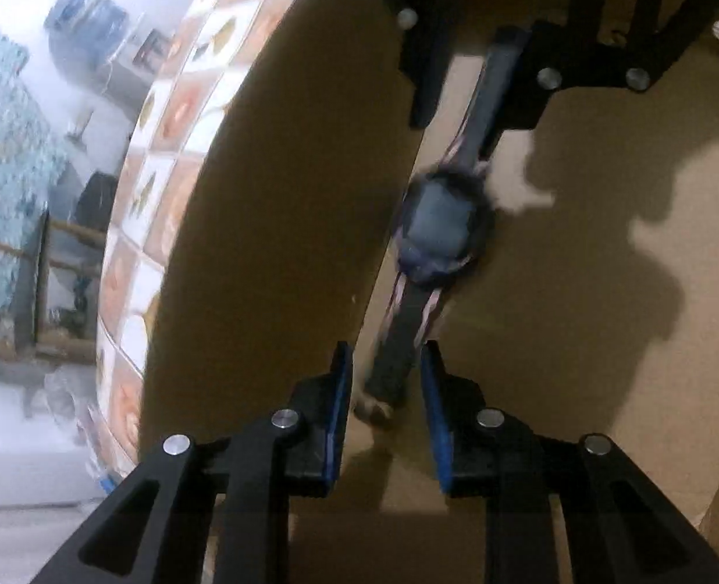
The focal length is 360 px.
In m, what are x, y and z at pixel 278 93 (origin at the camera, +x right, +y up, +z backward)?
(-0.030, 0.070, -0.111)

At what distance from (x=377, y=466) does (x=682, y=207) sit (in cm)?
20.3

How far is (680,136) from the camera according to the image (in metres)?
0.116

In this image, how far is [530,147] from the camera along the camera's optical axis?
0.155 metres

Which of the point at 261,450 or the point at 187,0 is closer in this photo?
the point at 261,450

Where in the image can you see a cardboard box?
[279, 185]

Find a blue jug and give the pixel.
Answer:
[87,28]

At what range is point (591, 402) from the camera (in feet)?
0.424

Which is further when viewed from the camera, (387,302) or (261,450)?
(387,302)

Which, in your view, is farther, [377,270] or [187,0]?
[187,0]

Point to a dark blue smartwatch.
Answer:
[442, 226]

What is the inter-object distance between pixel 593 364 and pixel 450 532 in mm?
108

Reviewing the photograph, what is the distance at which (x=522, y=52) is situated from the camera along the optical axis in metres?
0.074

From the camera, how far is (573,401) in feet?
0.438

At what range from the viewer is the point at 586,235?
0.456 feet

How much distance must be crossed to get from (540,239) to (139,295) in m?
0.319

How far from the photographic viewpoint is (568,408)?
13.4cm

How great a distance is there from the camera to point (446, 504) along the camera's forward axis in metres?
0.152

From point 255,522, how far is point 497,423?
54 mm

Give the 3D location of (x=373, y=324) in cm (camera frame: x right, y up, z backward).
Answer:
(0.7, -1.7, -18.1)
